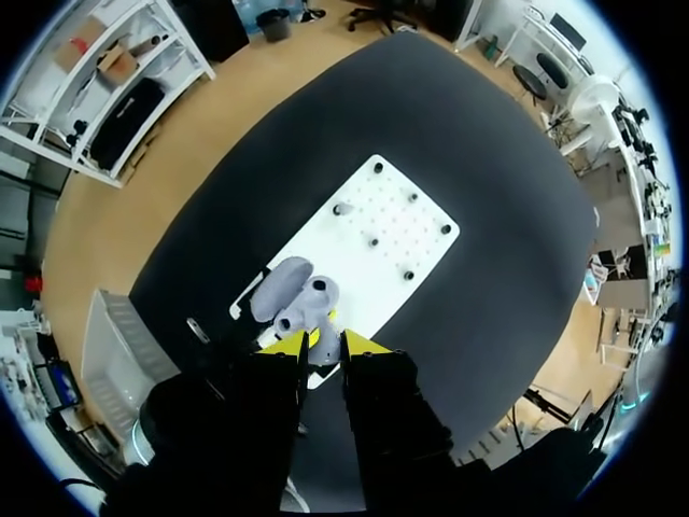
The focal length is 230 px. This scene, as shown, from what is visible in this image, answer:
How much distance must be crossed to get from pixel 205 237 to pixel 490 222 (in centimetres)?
42.8

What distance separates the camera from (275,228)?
0.978 ft

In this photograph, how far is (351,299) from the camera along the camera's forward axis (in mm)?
276

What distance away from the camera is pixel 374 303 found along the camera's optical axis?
0.898 feet

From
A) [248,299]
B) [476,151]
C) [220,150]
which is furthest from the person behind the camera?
[220,150]

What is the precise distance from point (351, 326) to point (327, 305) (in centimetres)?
15.0

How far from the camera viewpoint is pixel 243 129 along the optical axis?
1.165 meters

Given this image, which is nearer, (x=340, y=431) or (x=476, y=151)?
(x=340, y=431)

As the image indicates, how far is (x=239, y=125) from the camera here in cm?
116.9

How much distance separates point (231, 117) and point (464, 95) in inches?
53.80

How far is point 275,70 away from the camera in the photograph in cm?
119.5

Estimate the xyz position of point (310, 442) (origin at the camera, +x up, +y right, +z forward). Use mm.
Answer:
(-299, -33, 262)

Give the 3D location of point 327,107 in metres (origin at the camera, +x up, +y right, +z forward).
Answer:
(0.229, -0.006, 0.312)

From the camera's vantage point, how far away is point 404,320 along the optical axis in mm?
275

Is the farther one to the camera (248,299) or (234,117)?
(234,117)

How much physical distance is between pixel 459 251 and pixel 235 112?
4.920 ft

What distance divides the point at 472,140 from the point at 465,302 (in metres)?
0.259

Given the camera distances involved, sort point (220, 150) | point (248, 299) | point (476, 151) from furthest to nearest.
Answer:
point (220, 150) → point (476, 151) → point (248, 299)

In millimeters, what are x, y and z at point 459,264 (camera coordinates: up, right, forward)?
(-19, 174, 278)

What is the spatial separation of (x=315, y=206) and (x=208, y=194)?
0.574ft

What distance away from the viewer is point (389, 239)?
0.280 metres

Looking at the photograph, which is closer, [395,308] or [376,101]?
[395,308]

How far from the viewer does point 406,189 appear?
0.285m
